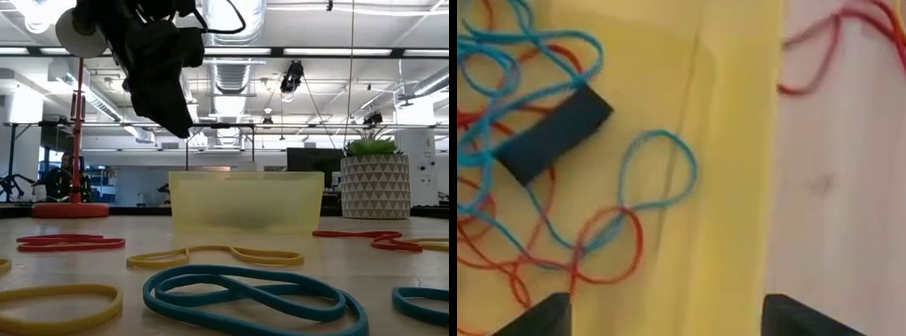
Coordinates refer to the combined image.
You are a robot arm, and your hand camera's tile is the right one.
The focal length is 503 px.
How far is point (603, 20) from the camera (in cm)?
25.5
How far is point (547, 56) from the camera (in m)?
0.247
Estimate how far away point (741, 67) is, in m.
0.262
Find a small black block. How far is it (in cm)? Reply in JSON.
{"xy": [550, 130], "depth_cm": 22.0}
